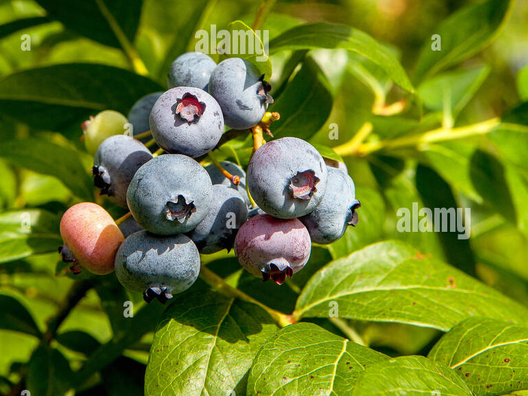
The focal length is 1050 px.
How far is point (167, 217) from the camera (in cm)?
17.5
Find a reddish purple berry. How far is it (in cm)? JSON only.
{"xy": [272, 246], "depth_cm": 17.9}
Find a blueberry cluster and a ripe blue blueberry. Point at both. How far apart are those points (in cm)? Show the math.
Blueberry cluster: at (200, 189), depth ≈ 17.7 cm
Ripe blue blueberry: at (157, 265), depth ≈ 17.9 cm
Offset across the image ≈ 1.5 cm
Depth offset = 17.9 - 17.7 = 0.2 cm
Distance = √(offset across the image² + depth offset²) = √(1.5² + 0.2²) = 1.5 cm
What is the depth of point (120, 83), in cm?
23.0
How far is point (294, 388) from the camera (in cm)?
16.9
